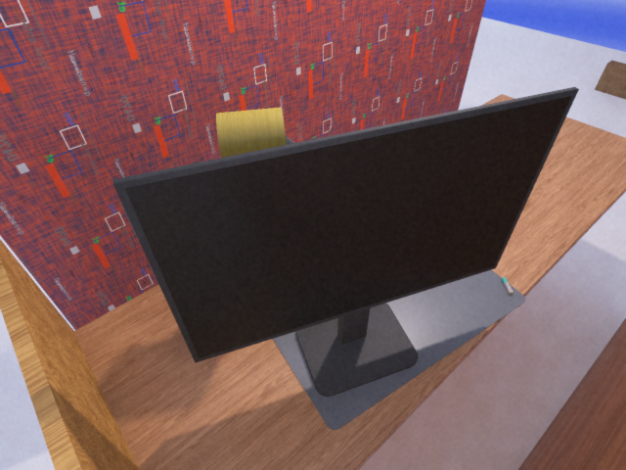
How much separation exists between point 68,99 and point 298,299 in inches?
24.18

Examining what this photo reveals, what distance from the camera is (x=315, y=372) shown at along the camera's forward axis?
77.6 cm

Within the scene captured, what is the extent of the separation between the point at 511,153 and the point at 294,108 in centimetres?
74.8

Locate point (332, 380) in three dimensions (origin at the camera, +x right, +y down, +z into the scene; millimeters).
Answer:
(37, 281, 763)

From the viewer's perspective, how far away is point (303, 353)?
806 mm

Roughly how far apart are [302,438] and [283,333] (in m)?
0.19

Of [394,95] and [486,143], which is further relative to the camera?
[394,95]

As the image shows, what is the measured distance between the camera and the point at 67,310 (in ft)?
3.42

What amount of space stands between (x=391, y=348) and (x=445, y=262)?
21.6cm

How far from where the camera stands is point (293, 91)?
115.6cm

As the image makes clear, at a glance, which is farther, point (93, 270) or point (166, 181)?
point (93, 270)

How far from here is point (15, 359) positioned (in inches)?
64.42

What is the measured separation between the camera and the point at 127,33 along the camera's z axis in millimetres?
795

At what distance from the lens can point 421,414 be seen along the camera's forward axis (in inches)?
57.06

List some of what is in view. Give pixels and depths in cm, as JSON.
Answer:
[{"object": "monitor", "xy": [339, 231], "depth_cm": 57.1}]

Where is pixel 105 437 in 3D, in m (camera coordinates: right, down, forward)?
(-0.298, 0.290, 0.565)

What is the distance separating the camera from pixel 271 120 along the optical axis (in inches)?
24.89

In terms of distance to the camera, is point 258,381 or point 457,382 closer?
point 258,381
